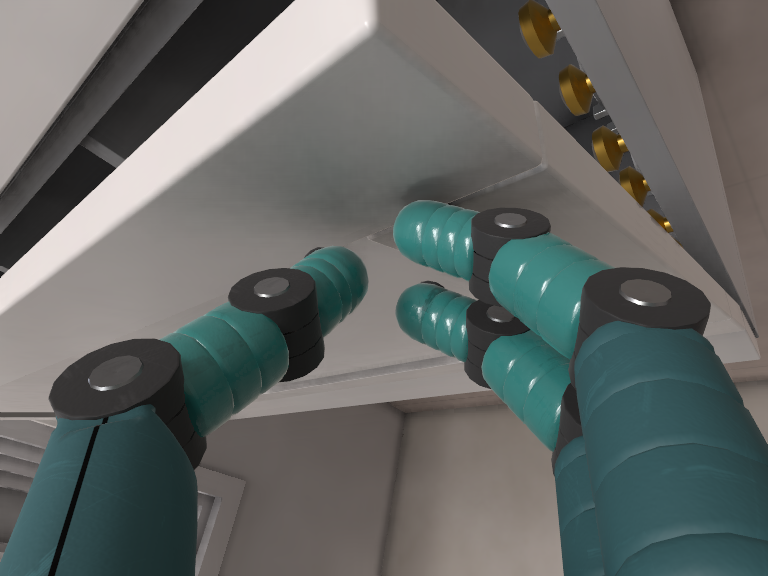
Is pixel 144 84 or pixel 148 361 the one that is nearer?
pixel 148 361

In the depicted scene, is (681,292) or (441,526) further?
(441,526)

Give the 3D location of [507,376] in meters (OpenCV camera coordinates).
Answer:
(0.026, 0.018, 0.103)

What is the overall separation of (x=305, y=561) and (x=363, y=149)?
1.45m

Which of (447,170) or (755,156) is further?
(755,156)

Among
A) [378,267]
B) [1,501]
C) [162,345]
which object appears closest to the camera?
[162,345]

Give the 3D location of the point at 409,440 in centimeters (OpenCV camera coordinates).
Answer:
(8.7, 51.7, 169.2)

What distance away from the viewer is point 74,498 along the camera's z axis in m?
0.06

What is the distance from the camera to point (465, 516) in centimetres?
142.1

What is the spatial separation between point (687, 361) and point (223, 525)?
4.295ft

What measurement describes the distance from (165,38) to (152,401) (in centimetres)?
23.2

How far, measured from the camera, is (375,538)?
1526 mm

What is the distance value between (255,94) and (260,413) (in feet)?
2.39

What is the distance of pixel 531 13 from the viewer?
0.25 metres

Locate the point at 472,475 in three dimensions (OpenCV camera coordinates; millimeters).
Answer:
(261, 553, 1471)

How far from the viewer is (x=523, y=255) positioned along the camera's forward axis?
0.09 metres

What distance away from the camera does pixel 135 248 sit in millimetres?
147

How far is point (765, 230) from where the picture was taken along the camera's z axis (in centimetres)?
72.9

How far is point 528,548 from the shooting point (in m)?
1.26

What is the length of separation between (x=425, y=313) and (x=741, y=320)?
31.0 centimetres

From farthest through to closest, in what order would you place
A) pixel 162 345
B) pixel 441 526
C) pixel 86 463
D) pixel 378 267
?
pixel 441 526
pixel 378 267
pixel 162 345
pixel 86 463

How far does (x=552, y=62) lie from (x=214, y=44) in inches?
14.04

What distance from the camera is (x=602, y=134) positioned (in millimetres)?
306
